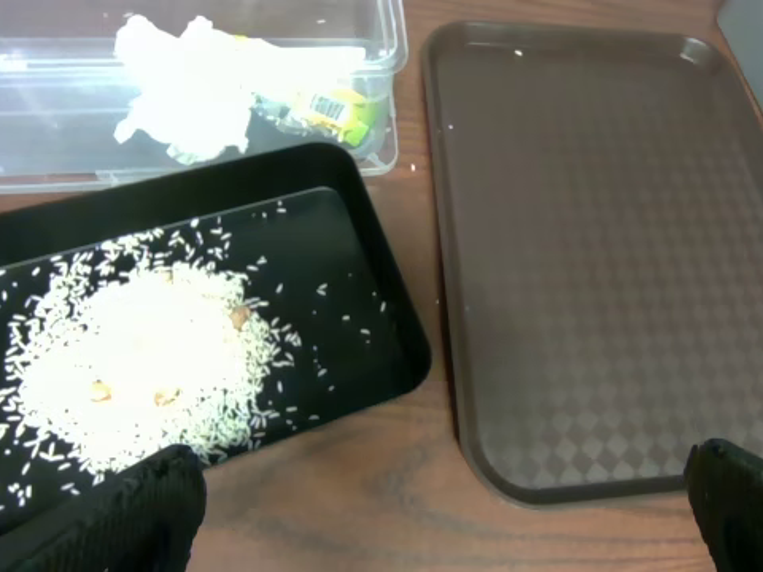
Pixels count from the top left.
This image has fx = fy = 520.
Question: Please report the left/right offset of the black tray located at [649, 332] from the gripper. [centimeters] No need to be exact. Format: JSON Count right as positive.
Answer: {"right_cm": 15}

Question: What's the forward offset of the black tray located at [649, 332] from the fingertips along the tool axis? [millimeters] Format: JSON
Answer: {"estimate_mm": 248}

